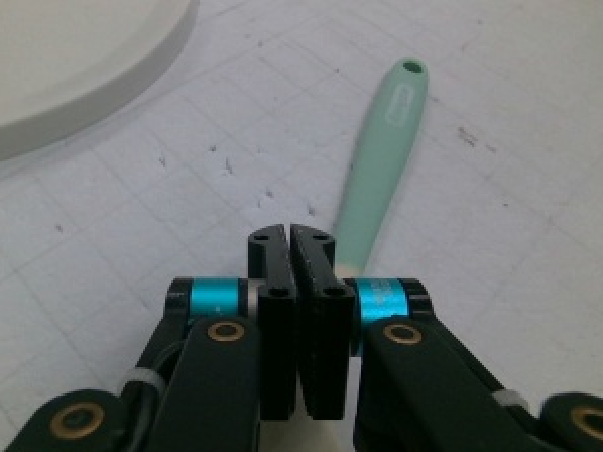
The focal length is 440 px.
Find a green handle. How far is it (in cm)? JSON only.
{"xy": [384, 142], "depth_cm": 15.2}
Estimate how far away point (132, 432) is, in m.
0.06
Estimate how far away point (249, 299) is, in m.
0.08
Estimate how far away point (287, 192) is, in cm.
14.0
